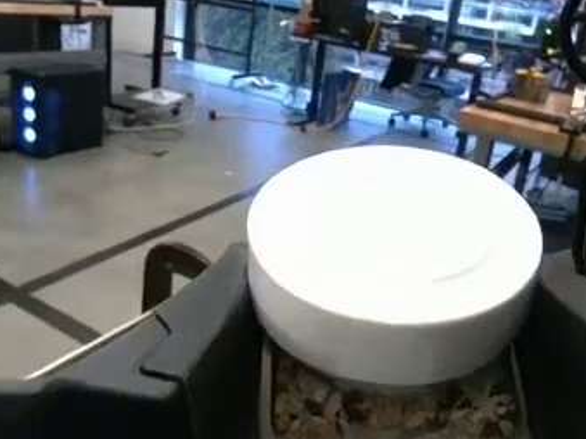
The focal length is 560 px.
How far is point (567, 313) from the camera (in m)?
0.08
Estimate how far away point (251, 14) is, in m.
4.84
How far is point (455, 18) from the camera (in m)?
4.11
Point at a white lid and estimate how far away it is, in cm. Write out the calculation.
Pixel: (396, 232)
Edge pixels: (251, 242), (527, 288)
Size in the image = √((527 - 251)² + (288 - 242)²) = 280 px
Real size ≈ 4.1 cm
Distance from the camera = focal length · real size / size in the image = 560 · 4.1 / 280 = 8.2 cm
